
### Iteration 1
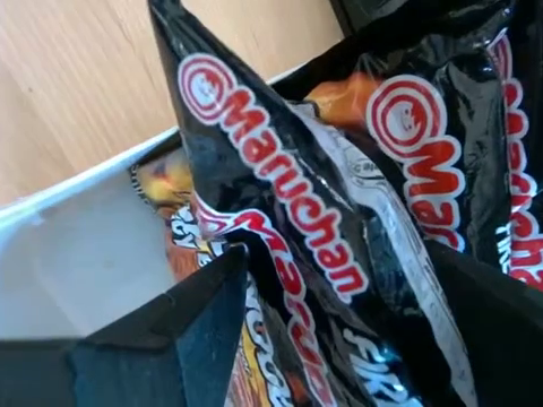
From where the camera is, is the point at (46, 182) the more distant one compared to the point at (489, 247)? Yep.

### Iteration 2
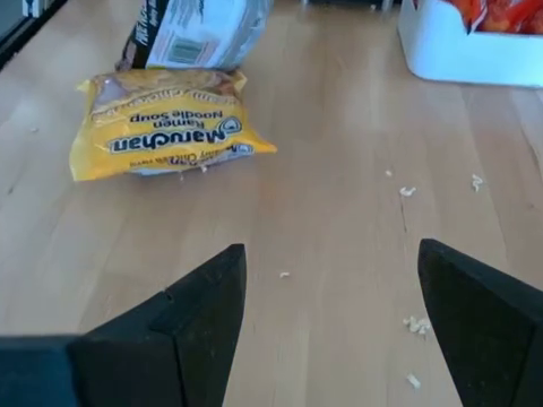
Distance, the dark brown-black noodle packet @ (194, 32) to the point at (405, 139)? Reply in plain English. Somewhere around 0.201 metres.
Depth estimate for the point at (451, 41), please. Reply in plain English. About 0.337 metres.
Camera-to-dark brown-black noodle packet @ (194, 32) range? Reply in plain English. Approximately 0.301 metres.
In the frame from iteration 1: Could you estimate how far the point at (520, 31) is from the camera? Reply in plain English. Maybe 0.086 metres.
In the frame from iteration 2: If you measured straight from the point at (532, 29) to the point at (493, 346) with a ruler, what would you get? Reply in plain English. That's roughly 0.374 metres.
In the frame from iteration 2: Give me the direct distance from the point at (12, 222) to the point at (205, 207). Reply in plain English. About 0.138 metres apart.
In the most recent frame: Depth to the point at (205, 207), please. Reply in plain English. Somewhere near 0.281 metres.
